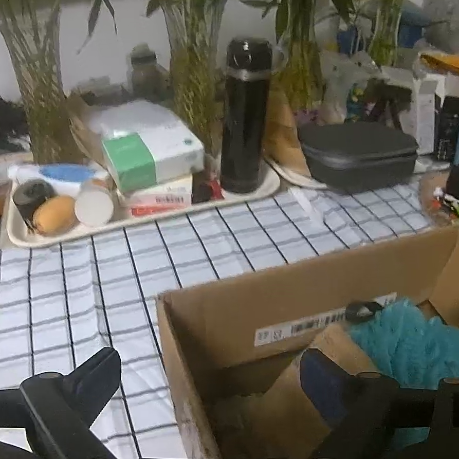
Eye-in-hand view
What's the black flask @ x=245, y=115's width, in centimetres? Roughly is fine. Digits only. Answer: 6
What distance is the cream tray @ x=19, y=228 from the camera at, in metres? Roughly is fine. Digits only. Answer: 0.51
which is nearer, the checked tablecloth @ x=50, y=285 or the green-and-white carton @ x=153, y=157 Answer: checked tablecloth
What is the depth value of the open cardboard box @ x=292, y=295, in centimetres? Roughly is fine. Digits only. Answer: 25
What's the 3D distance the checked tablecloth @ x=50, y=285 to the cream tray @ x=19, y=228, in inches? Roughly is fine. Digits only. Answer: 5
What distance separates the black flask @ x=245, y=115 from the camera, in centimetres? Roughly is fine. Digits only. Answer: 52
